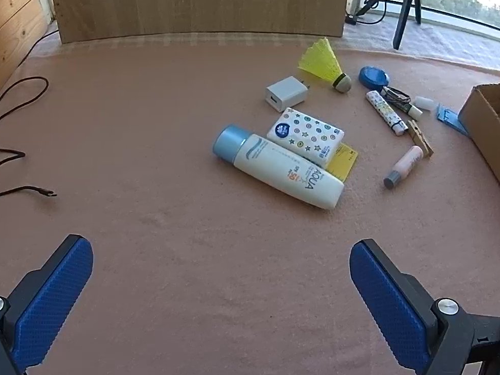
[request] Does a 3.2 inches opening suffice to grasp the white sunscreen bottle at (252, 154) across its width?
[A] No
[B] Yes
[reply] B
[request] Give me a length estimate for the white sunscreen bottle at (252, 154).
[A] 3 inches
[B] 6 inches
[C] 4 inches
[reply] B
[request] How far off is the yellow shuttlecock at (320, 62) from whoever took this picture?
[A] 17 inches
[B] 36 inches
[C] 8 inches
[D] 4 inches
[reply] A
